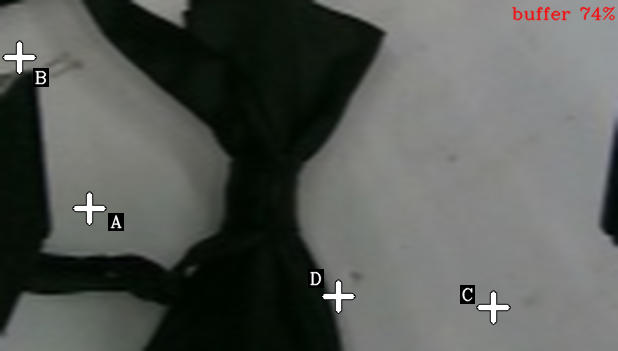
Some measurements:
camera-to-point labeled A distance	16.9 centimetres
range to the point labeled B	17.6 centimetres
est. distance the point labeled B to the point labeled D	9.3 centimetres
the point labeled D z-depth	17.0 centimetres
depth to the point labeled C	17.2 centimetres
